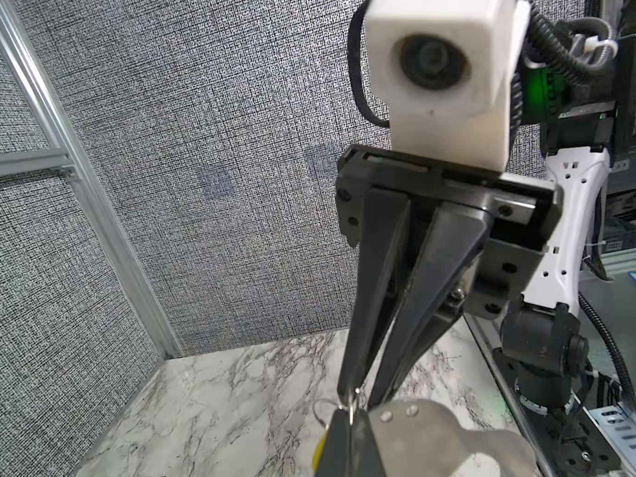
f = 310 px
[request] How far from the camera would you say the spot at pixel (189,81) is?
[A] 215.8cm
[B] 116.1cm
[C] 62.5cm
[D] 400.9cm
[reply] C
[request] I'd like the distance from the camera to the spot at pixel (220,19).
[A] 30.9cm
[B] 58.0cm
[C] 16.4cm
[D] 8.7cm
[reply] B
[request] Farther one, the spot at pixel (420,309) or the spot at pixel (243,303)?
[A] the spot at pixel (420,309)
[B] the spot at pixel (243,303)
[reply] B
